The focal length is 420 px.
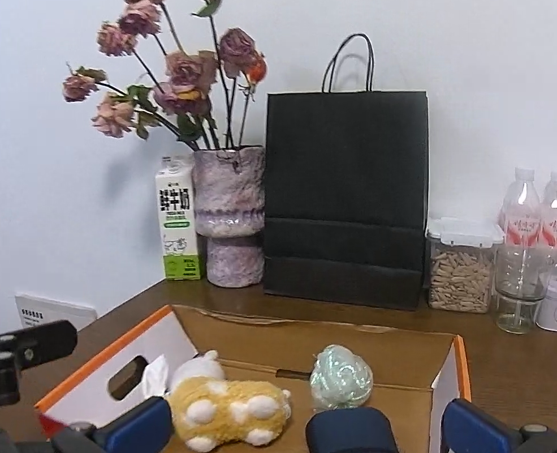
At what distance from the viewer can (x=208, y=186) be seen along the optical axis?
69.9 centimetres

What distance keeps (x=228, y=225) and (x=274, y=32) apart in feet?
1.201

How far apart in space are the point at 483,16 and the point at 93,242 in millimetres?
994

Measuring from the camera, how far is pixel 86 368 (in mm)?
345

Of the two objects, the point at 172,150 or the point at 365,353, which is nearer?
the point at 365,353

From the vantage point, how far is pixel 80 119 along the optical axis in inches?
37.41

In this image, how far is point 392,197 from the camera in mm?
594

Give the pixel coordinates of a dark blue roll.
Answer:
(354,445)

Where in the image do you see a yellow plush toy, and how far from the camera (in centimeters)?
[227,411], 32.3 centimeters

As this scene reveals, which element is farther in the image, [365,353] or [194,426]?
[365,353]

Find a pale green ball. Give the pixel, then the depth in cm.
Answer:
(341, 384), 35.3 cm

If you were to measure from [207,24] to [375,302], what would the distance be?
0.618 metres

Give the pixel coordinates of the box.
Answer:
(448, 374)

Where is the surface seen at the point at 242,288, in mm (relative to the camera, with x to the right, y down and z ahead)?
(-63, 108, 735)

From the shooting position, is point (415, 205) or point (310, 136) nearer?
point (415, 205)

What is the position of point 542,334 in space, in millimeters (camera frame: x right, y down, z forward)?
(377, 141, 502)

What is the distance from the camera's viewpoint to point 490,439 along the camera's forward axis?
0.289 ft

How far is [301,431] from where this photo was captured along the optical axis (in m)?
0.351

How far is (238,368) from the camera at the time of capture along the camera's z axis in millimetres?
465

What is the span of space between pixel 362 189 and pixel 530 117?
12.32 inches

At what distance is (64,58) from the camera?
934 mm
